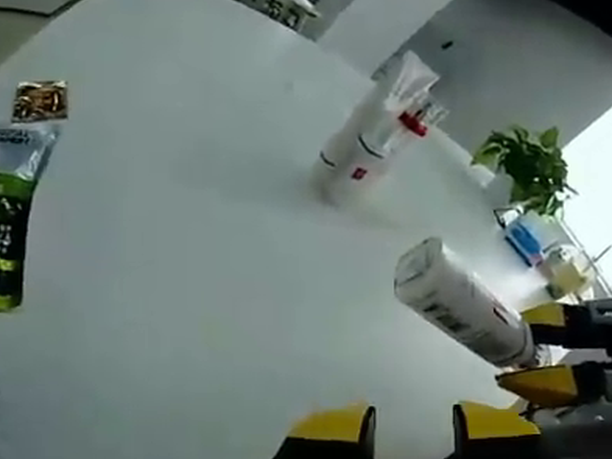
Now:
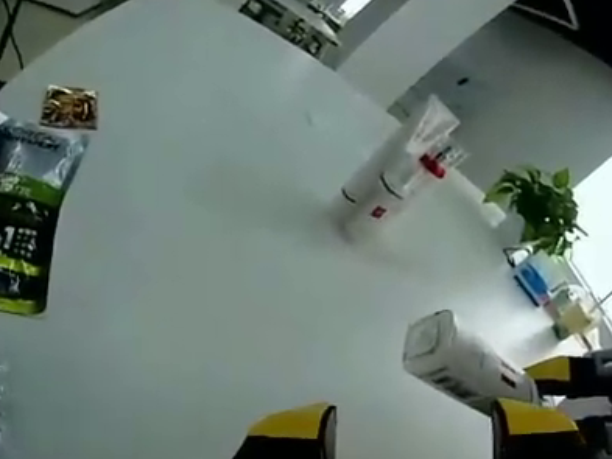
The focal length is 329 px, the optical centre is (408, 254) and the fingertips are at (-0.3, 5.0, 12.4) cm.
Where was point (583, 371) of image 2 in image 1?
[578, 318]
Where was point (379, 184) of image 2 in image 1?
[357, 145]
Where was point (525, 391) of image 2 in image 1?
[518, 333]
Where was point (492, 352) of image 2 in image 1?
[484, 287]
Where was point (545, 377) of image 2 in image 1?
[540, 322]
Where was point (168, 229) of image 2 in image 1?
[145, 209]
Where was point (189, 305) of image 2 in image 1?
[169, 284]
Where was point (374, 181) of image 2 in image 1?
[352, 142]
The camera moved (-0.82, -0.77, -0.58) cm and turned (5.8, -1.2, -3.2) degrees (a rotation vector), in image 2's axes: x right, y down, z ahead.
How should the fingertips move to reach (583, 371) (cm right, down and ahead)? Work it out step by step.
In image 1: (578, 318)
Lens distortion: too large to triangulate
Depth by eye ≈ 19.1 cm
Right of the camera ≈ 11.9 cm
Down from the camera ≈ 8.0 cm
From the fingertips = (right, down, depth) − fingertips = (11.9, 8.0, 19.1) − (-0.3, 5.0, 12.4) = (12.2, 3.0, 6.7) cm
If I closed now, would that point be between the fingertips? no
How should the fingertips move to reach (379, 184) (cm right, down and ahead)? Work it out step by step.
In image 1: (357, 145)
Lens distortion: small
With the camera's turn undone = (357, 145) rotated by (-5.8, 1.2, 3.2) degrees = (370, 179)
Disparity in x = 370 − 379 = -9 px, too small to triangulate
Depth by eye ≈ 35.5 cm
Right of the camera ≈ -3.2 cm
Down from the camera ≈ -7.7 cm
From the fingertips = (right, down, depth) − fingertips = (-3.2, -7.7, 35.5) − (-0.3, 5.0, 12.4) = (-2.9, -12.7, 23.1) cm
If I closed now, would that point be between the fingertips? no
